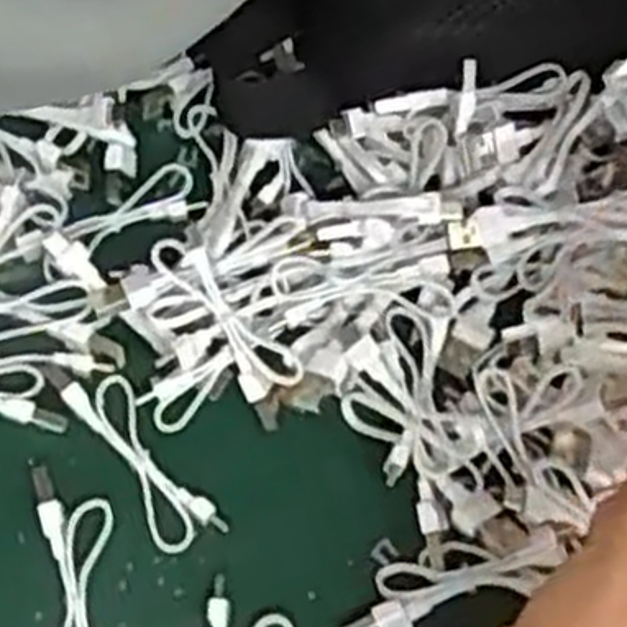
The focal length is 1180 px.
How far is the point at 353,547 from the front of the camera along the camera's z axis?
0.405 metres

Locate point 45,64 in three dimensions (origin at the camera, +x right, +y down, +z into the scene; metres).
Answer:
(-0.081, -0.075, 0.350)

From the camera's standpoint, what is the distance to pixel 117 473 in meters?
0.404

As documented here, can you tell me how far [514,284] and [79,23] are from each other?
0.179 meters

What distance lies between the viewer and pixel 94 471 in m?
0.404

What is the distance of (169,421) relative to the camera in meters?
0.410

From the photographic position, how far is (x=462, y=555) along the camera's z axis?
39.3cm

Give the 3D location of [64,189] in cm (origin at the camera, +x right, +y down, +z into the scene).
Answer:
(-9.1, -4.6, 43.3)

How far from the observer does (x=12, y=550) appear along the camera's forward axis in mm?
397

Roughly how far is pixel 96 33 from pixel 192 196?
9.8cm

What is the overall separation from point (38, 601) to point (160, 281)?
0.111m

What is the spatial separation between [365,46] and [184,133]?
76mm

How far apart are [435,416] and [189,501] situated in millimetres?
87

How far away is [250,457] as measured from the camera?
410 mm

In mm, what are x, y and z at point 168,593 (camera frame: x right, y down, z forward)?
(-47, 91, 395)

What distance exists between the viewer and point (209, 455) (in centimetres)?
40.9

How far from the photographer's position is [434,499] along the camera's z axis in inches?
15.64

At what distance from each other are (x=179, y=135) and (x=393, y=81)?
84 millimetres
